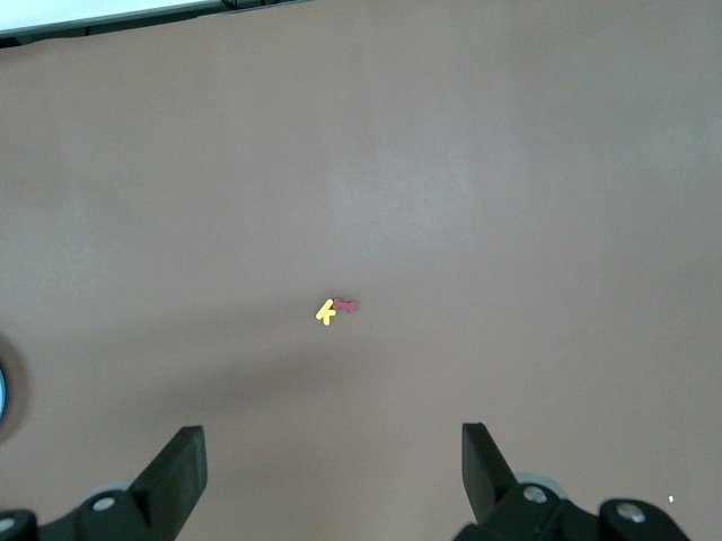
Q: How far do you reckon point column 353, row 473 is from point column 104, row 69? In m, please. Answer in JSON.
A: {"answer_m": 0.666}
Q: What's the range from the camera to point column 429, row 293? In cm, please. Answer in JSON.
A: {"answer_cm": 62.4}
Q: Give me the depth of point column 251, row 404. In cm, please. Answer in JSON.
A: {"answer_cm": 62.6}
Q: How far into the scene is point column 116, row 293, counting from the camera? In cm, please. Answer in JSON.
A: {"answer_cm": 60.8}
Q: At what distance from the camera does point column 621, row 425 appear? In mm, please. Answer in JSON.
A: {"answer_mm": 649}
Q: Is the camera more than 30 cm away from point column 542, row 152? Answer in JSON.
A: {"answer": true}
